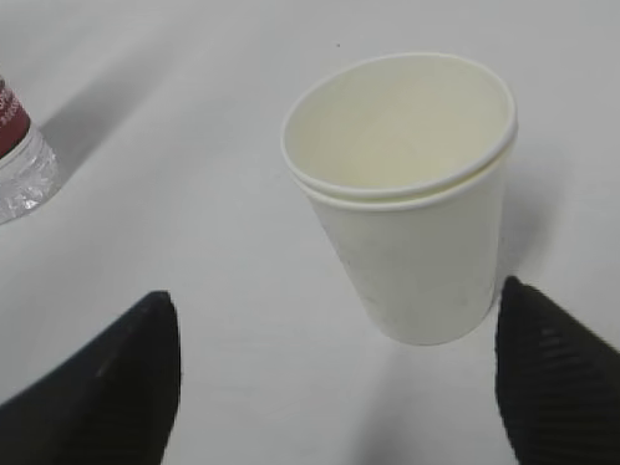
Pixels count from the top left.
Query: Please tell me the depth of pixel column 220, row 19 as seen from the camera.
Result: Roughly 48.6 cm.
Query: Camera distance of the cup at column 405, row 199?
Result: Roughly 16.8 cm.
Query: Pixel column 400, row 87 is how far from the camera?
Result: Roughly 20.6 cm.
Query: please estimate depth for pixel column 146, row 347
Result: Roughly 10.4 cm.
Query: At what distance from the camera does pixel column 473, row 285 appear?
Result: Roughly 21.0 cm.
